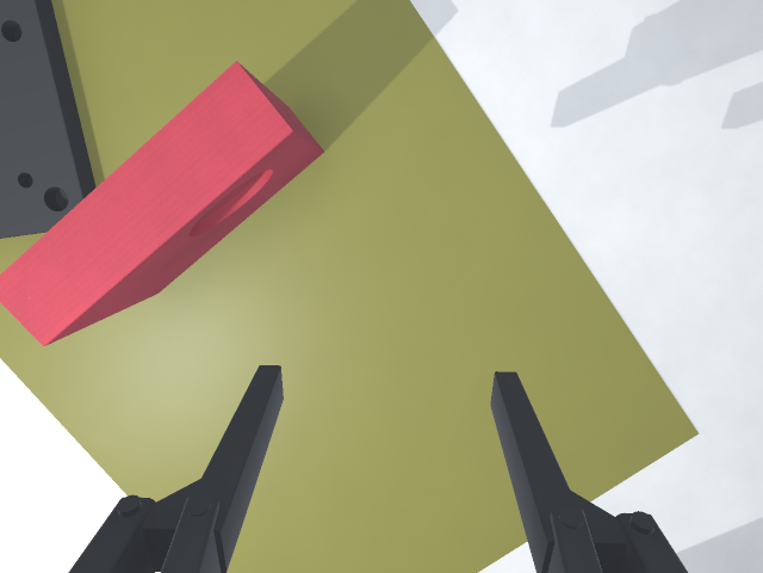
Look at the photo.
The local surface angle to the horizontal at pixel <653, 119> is 0 degrees.
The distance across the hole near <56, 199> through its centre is 1.5 cm.
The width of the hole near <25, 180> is 0.9 cm.
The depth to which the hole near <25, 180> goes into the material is 1.0 cm.
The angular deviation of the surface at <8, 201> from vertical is 90 degrees.
